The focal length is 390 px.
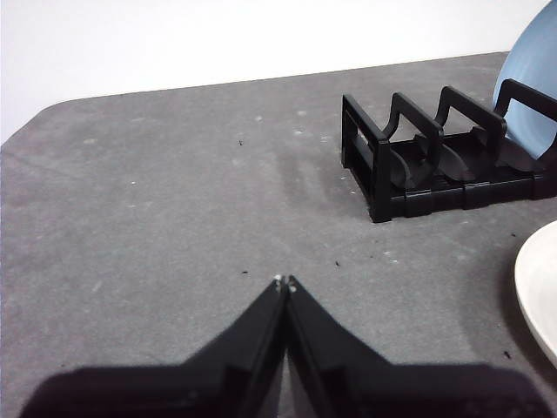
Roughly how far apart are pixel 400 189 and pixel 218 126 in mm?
299

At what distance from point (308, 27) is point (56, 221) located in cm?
52.8

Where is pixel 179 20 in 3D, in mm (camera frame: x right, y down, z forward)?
(-177, -318, 668)

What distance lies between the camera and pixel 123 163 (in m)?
0.481

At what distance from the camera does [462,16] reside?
72.1 cm

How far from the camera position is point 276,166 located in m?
0.447

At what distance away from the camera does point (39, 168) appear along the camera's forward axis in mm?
487

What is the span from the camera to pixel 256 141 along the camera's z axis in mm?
507

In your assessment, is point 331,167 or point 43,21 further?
point 43,21

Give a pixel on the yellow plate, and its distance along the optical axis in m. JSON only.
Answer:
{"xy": [540, 292], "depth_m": 0.252}

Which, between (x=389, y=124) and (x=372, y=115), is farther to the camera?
(x=372, y=115)

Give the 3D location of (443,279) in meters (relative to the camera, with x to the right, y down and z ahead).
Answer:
(0.114, 0.051, 0.287)

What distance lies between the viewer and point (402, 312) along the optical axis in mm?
265

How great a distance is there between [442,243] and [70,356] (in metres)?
0.281

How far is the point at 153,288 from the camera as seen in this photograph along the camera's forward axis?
301 millimetres

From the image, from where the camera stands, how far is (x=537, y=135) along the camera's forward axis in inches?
16.26

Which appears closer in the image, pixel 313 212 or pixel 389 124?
pixel 313 212

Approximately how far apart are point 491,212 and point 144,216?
318 millimetres
